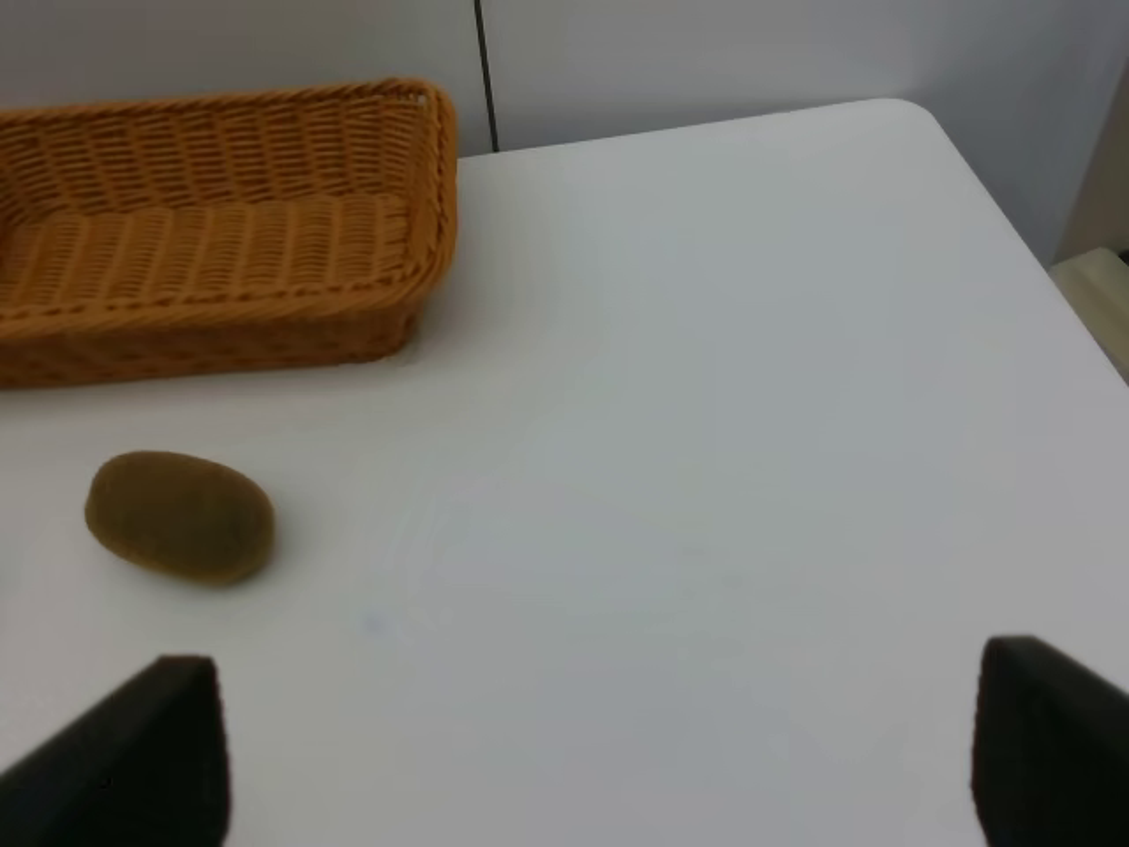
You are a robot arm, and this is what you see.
open gripper how much for the kiwi, in meters?
0.049
the depth at the kiwi, in meters?
0.430
What is the length of the kiwi at its widest or tallest, whichever is longer, in meters?
0.076
